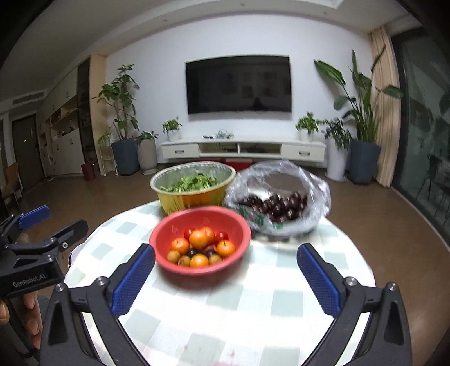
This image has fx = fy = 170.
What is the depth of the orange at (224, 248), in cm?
34.0
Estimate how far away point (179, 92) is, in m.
2.02
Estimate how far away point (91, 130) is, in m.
2.21
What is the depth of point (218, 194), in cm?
43.0
